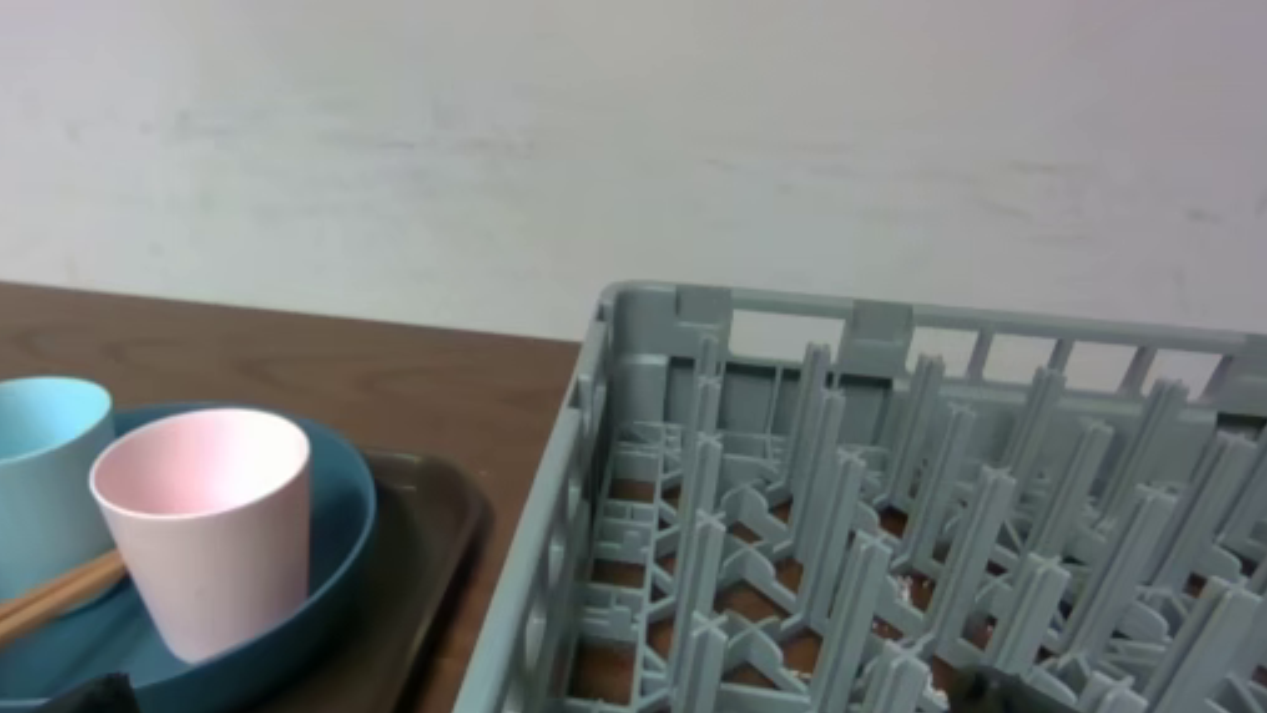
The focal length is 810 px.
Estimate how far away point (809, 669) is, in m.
0.32
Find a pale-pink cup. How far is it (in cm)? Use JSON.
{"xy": [198, 482], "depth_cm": 32.4}
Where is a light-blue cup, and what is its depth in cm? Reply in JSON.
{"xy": [21, 472], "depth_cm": 29.1}
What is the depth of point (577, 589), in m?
0.33
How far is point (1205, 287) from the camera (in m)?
0.51
